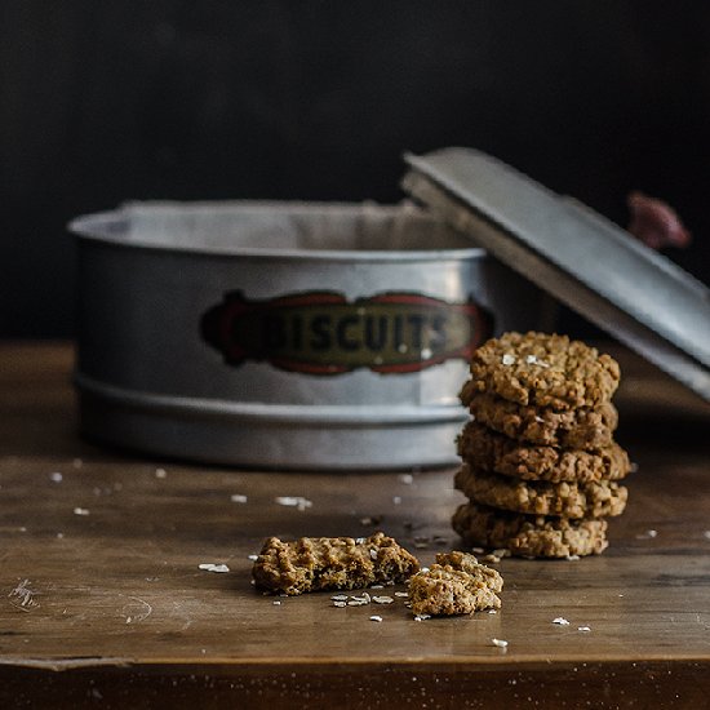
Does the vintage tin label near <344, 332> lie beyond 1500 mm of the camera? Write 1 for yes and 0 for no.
0
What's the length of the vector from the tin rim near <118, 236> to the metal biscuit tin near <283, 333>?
14.8 cm.
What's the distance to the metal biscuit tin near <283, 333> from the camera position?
92.1 cm.
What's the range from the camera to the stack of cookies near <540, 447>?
79.8 cm.
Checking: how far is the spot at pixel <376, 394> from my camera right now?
92.7 cm.
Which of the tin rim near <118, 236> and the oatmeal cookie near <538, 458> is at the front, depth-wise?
The oatmeal cookie.
